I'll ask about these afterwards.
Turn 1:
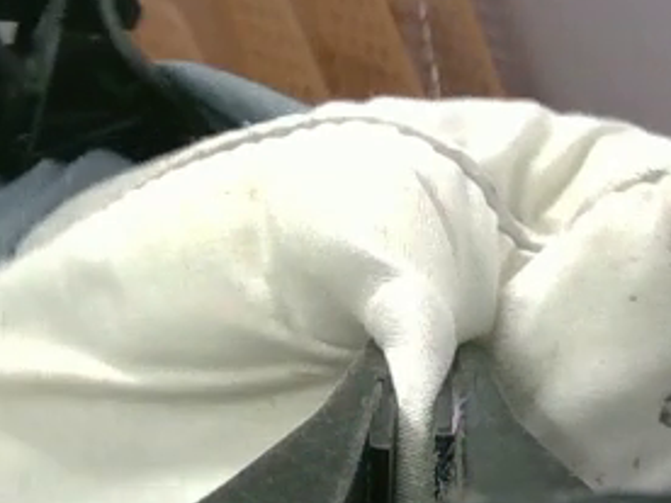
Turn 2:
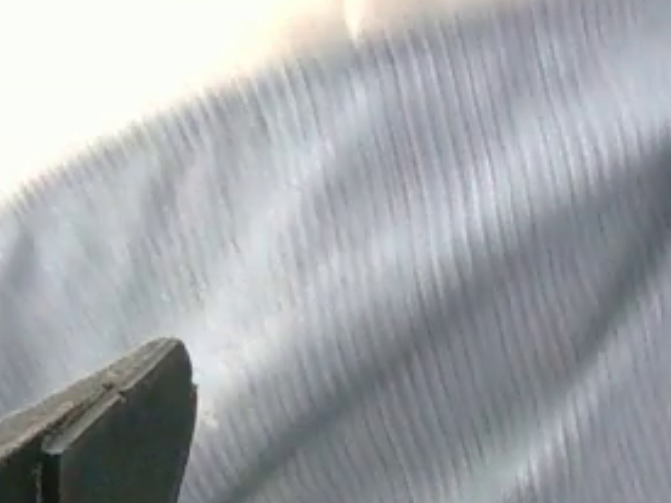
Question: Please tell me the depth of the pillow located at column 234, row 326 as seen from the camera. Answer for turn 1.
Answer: 16.9 cm

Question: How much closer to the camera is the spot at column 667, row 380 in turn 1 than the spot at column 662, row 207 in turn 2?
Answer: 5.3 cm

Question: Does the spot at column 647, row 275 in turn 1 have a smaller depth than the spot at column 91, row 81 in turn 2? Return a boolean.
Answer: true

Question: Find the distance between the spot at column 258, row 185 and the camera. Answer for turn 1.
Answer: 16.8 cm

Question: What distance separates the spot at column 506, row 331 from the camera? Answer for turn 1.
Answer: 13.7 cm

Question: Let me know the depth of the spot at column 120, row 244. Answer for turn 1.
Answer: 18.9 cm

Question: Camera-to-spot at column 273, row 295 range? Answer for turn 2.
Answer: 18.1 cm

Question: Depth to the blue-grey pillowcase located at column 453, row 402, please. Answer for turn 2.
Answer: 18.1 cm

